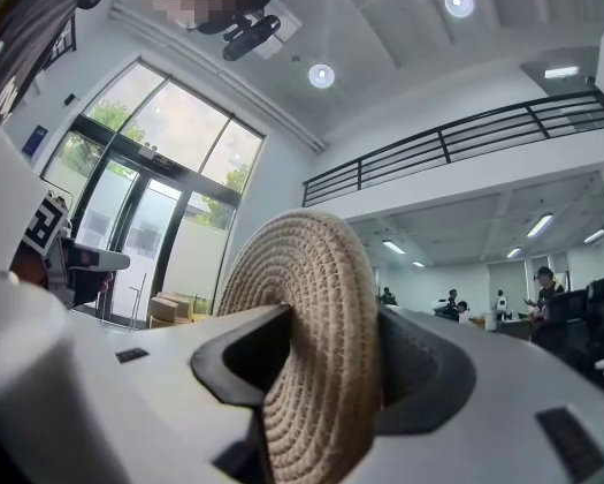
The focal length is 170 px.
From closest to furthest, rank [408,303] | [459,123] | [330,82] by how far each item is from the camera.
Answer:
[459,123] → [330,82] → [408,303]

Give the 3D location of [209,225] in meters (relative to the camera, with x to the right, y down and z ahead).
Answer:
(-1.716, -0.281, 3.113)

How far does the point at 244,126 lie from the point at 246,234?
2.619 meters

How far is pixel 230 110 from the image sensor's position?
325.8 centimetres

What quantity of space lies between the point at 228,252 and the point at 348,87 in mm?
4805

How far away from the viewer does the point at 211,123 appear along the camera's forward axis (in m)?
3.105

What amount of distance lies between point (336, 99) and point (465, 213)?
13.994ft

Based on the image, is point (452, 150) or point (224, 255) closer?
point (452, 150)

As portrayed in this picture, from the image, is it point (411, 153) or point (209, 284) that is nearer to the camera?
point (411, 153)

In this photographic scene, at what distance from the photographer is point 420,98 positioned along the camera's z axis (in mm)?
2176

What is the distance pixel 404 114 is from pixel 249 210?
3592mm

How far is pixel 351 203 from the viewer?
2743 mm

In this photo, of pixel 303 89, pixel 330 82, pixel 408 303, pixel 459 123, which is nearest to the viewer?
pixel 459 123

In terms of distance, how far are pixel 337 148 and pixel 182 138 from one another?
3.401m

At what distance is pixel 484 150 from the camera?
1.341m

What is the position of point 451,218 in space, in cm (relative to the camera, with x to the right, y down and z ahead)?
(272.4, -38.0, 245.4)

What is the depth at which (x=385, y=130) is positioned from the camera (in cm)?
273.0

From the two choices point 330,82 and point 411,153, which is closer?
point 411,153

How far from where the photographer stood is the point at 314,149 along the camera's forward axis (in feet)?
14.382

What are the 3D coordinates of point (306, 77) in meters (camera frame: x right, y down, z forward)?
(-0.046, -4.124, 3.313)

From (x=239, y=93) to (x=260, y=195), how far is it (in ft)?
7.843

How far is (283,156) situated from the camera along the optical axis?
3.965m

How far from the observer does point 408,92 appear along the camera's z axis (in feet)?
7.807
